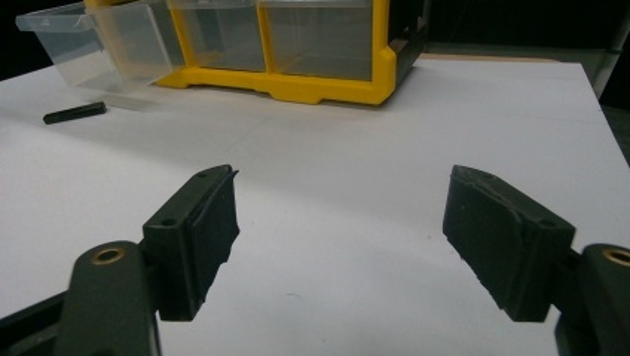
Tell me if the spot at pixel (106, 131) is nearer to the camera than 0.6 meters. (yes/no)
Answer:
Yes
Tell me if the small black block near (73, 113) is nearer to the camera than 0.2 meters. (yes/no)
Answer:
No
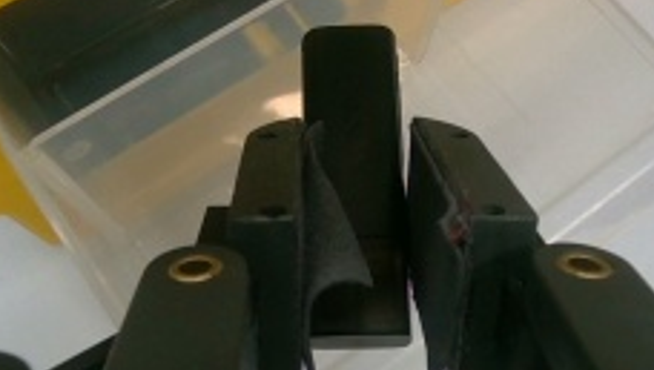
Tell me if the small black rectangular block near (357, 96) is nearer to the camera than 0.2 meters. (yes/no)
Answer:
Yes
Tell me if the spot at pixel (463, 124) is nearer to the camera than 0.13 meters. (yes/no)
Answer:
No
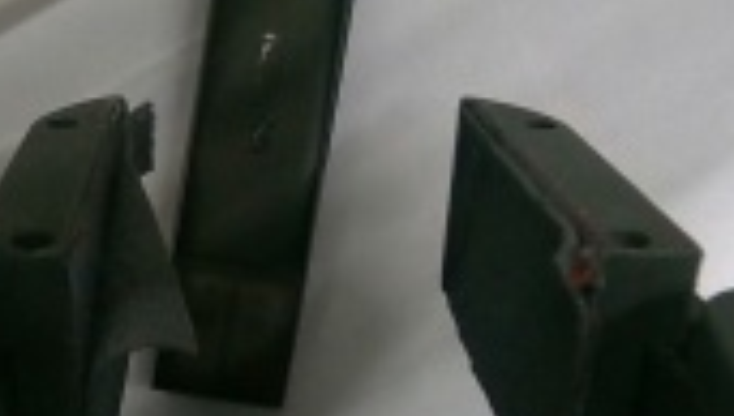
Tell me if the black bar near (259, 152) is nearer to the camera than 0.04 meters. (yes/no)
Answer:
No
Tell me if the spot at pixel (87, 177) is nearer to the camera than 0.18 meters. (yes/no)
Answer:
Yes
